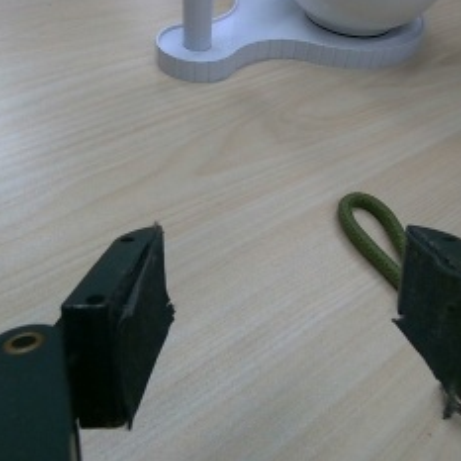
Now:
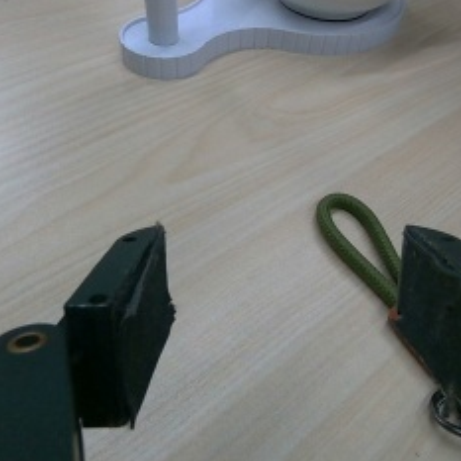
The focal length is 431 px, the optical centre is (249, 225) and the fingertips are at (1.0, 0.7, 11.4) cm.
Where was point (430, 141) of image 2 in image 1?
[447, 151]
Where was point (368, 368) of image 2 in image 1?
[385, 353]
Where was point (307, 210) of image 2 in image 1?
[329, 207]
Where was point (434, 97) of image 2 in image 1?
[452, 112]
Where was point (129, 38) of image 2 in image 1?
[165, 43]
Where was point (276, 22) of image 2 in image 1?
[302, 35]
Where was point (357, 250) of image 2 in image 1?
[376, 245]
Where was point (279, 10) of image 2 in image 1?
[307, 25]
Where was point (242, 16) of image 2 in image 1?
[271, 28]
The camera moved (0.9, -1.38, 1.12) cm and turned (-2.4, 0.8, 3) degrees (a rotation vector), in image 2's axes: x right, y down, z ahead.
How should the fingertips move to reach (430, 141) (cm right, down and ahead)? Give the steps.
Match in image 1: (447, 151)
Lens distortion: small
Corrected for the turn = (447, 151) rotated by (2.4, -0.8, -3) degrees = (437, 123)
Shift in y = 123 − 141 = -18 px
Pixels from centre = 123 − 225 = -102 px
Depth = (focal length × move down − pixels from centre × move ahead) / shift = (431 × (-1.38) − (-102) × 1.12) / (-18) = (-594.78 − (-114.24)) / (-18) = -480.54 / (-18) = 26.7 cm
Right of the camera = (x − centre x) × depth / focal length = (430 − 249) × 26.7 / 431 = 11.2 cm
Down from the camera = (y − centre y) × depth / focal length = (141 − 225) × 26.7 / 431 = -5.2 cm
Offset = (right, down, depth) − fingertips = (11.2, -5.2, 26.7) − (1.0, 0.7, 11.4) = (10.2, -5.9, 15.3) cm
Between the fingers? no
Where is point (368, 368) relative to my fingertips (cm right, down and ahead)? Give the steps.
Match in image 1: (385, 353)
Lens distortion: small
Corrected for the turn = (385, 353) rotated by (2.4, -0.8, -3) degrees = (383, 326)
Shift in y = 326 − 368 = -42 px
Pixels from centre = 326 − 225 = 101 px
Depth = (focal length × move down − pixels from centre × move ahead) / shift = (431 × (-1.38) − 101 × 1.12) / (-42) = (-594.78 − 113.12) / (-42) = -707.9 / (-42) = 16.9 cm
Right of the camera = (x − centre x) × depth / focal length = (368 − 249) × 16.9 / 431 = 4.7 cm
Down from the camera = (y − centre y) × depth / focal length = (368 − 225) × 16.9 / 431 = 5.6 cm
Offset = (right, down, depth) − fingertips = (4.7, 5.6, 16.9) − (1.0, 0.7, 11.4) = (3.7, 4.9, 5.5) cm
Between the fingers? no
